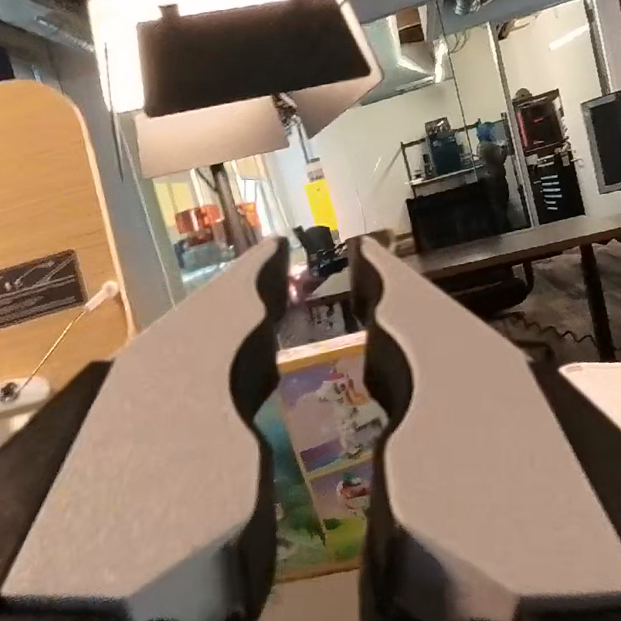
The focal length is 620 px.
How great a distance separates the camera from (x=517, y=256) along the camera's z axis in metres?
2.269

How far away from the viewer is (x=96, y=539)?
70 mm

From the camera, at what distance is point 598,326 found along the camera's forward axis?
256.1 cm

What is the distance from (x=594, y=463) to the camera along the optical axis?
7.8cm

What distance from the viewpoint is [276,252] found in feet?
0.408

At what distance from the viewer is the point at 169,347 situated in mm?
99

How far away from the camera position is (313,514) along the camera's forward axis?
1.293 ft

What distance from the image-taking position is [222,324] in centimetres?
10.4

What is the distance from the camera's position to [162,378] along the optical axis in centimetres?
9.3
